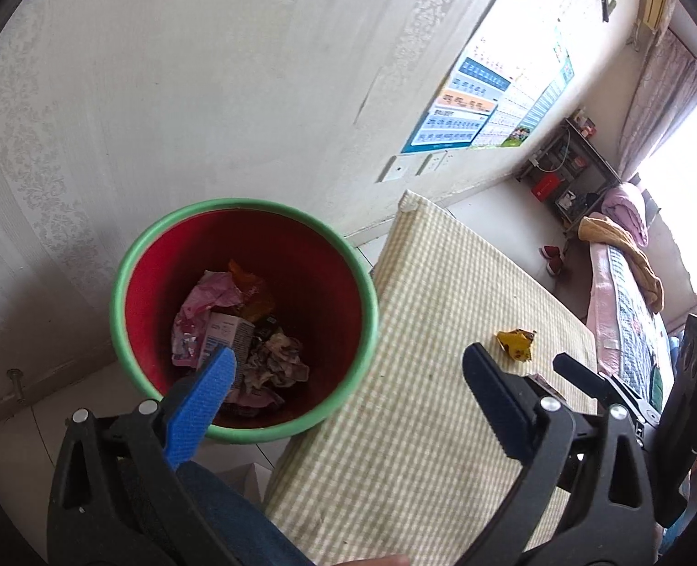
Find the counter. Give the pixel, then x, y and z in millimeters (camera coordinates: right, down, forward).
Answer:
(421,437), at (73, 159, 250)

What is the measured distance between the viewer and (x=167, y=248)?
9.98 inches

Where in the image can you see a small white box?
(224,330)

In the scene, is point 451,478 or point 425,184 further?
point 425,184

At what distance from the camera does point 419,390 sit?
0.276 meters

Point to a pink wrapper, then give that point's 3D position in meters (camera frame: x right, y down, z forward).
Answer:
(201, 300), at (-0.186, 0.025, 0.323)

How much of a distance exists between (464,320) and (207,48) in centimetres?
44.0

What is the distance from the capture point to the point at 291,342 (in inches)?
13.76

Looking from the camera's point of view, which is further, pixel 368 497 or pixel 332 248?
pixel 332 248

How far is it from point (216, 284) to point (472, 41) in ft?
2.062

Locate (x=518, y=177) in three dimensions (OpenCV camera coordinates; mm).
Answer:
(1437, -876, 1943)

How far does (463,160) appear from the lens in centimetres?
91.2

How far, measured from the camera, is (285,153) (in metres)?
0.400

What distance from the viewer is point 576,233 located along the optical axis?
1733 mm

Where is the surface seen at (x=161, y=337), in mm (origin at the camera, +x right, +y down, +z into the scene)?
(-223, 69, 277)

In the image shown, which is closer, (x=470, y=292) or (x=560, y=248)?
(x=470, y=292)

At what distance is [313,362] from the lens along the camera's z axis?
37.0 cm

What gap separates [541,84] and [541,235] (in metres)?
1.184

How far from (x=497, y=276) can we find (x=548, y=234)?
179.3cm

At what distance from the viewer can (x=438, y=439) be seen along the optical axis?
0.255 metres
